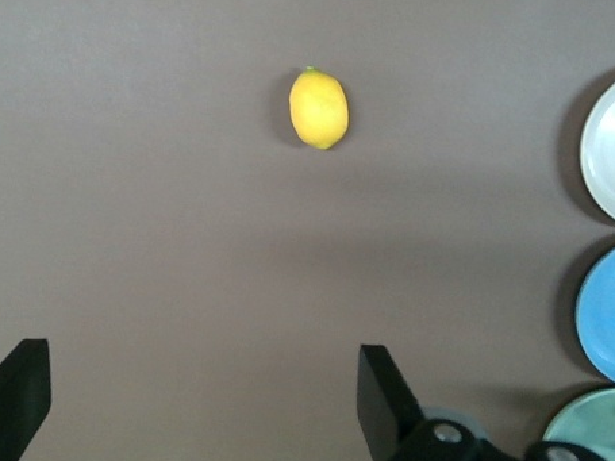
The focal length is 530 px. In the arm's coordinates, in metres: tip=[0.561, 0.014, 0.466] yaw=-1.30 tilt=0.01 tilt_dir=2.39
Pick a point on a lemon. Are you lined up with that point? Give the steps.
Lemon: at (319, 104)
Going straight down, the gripper lands at: (234, 186)
Error right in the picture: about 0.095 m
Error up in the picture: about 0.095 m
Picture right, in the arm's axes = (cos(yaw), sin(yaw)) = (cos(-1.30), sin(-1.30)) = (0.267, -0.964)
Picture up, in the arm's axes = (-sin(yaw), cos(yaw)) = (0.964, 0.267)
Move = error right * picture right + error up * picture up = 0.095 * (0.267, -0.964) + 0.095 * (0.964, 0.267) = (0.117, -0.066) m
Target = tip + move = (0.561, 0.014) + (0.117, -0.066) = (0.678, -0.052) m
Distance to move = sqrt(0.117^2 + (-0.066)^2) = 0.134 m
Lined up (within 0.02 m)? 0.134 >= 0.02, so no
